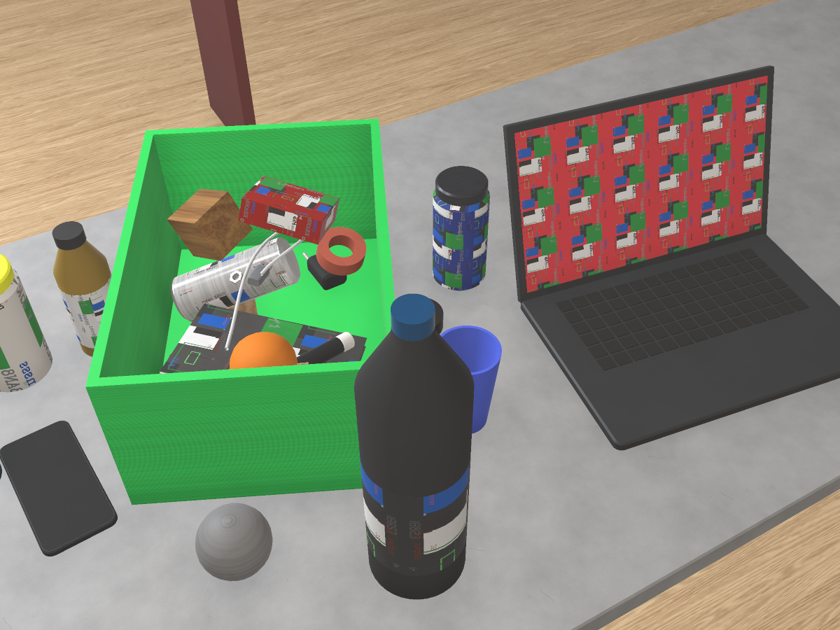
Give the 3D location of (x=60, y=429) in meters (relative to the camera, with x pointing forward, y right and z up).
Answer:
(0.937, -0.363, -0.116)

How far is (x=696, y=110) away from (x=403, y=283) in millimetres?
387

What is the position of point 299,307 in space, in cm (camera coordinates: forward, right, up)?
(106.9, -13.9, 0.8)

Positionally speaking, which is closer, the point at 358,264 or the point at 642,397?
the point at 642,397

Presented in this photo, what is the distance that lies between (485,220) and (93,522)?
50.8 centimetres

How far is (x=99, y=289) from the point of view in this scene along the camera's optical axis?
0.959m

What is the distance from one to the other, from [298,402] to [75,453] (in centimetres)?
27.0

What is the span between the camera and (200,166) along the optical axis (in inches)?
41.80

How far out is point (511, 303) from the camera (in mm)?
1076

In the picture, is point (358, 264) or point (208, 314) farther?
point (358, 264)

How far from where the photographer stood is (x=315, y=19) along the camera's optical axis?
117.80 inches

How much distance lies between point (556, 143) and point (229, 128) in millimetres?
363

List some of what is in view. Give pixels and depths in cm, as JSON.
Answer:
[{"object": "can", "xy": [220, 285], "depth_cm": 99.4}, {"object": "jar", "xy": [460, 227], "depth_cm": 101.8}]

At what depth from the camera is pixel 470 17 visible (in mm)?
2992

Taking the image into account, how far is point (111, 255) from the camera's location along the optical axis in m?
1.142

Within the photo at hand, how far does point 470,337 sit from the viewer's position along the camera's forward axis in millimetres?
913

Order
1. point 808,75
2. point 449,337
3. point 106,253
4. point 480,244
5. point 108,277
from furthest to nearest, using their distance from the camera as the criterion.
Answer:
point 808,75, point 106,253, point 480,244, point 108,277, point 449,337

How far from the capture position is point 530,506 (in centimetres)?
87.7
